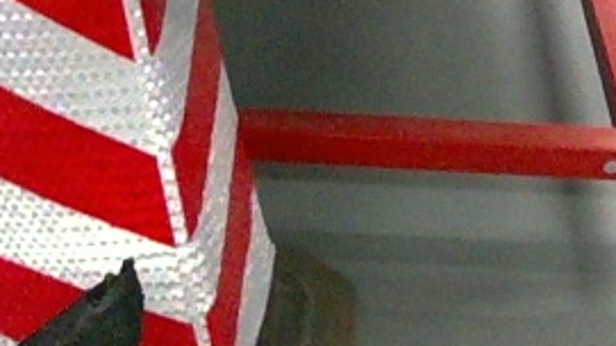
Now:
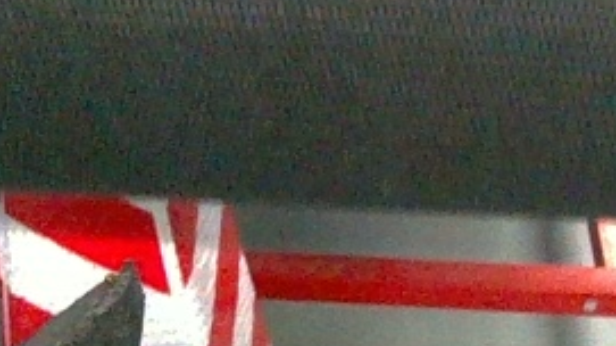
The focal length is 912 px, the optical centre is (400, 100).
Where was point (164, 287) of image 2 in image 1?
[130, 54]
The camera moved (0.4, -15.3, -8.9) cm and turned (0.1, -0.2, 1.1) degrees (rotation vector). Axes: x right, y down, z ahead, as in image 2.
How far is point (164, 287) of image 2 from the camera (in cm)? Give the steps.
In image 1: (130, 54)
Lens distortion: small
Without the rotation = (130, 54) rotated by (-0.1, 0.2, -1.1) degrees = (133, 61)
Disparity in y = 61 - 287 = -226 px
Pixels from centre = 61 - 100 = -39 px
Depth = (focal length · move down - pixels from centre · move ahead) / disparity = (912 · (-15.3) - (-39) · (-8.9)) / (-226) = (-13953.6 - 347.1) / (-226) = -14300.7 / (-226) = 63.3 cm
